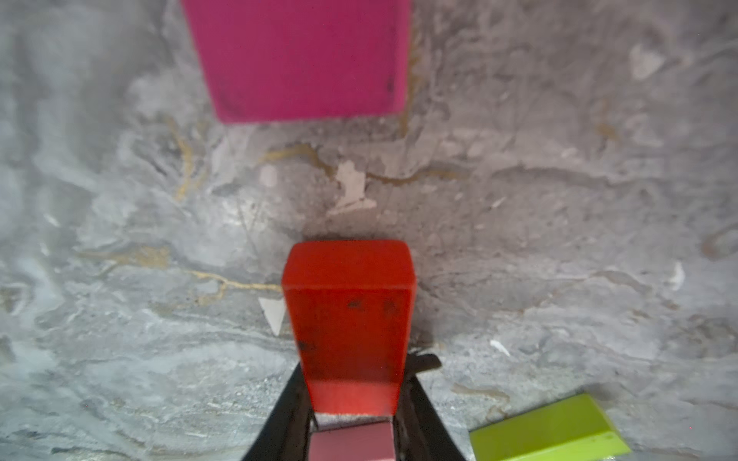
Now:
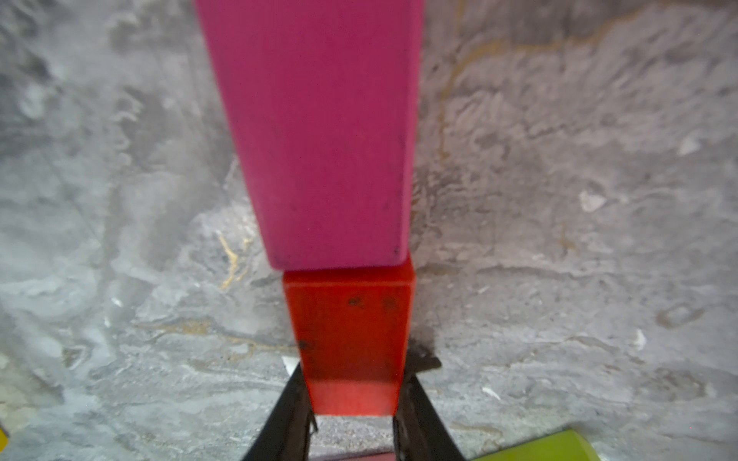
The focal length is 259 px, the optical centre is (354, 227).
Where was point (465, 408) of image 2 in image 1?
[469, 367]
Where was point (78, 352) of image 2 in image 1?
[18, 291]
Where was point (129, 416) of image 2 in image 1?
[92, 377]
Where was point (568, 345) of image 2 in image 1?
[593, 284]
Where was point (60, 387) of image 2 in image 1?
[6, 339]
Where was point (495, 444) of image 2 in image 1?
[500, 411]
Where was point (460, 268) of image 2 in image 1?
[472, 170]
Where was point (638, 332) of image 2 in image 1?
[677, 265]
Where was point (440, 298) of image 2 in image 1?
[445, 215]
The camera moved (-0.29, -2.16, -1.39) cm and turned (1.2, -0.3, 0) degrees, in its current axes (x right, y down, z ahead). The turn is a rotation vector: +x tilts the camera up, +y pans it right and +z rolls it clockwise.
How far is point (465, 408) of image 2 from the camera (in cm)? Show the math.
Same point in image 1: (469, 367)
Lens distortion: small, but non-square pixels can throw off triangulation
Depth by eye ≈ 11.6 cm
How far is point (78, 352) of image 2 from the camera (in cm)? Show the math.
Same point in image 1: (18, 291)
Lens distortion: small, but non-square pixels can throw off triangulation
Depth by eye ≈ 9.1 cm
